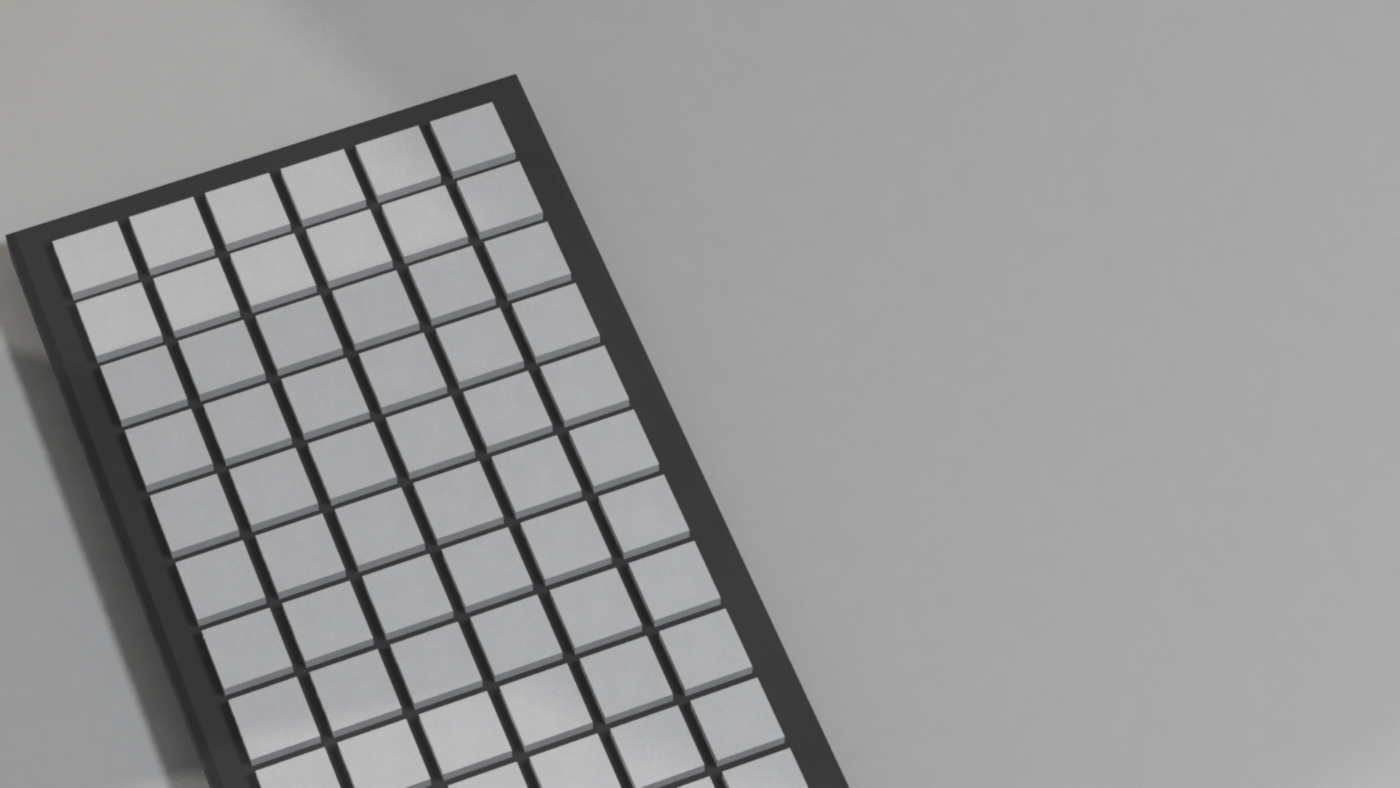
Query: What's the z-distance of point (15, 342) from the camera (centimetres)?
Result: 102.0
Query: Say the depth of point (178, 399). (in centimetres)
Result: 99.1
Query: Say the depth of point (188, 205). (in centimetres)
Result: 102.1
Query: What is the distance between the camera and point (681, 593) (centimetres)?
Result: 96.3
